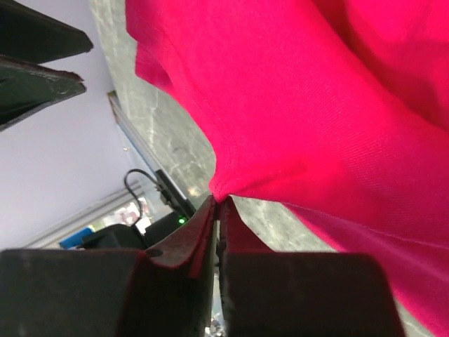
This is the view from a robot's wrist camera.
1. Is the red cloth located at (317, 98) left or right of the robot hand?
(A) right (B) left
A
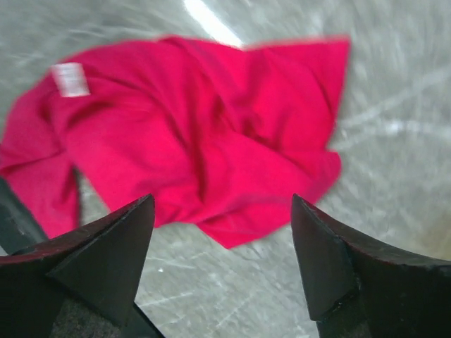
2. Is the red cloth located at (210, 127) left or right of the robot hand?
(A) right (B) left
B
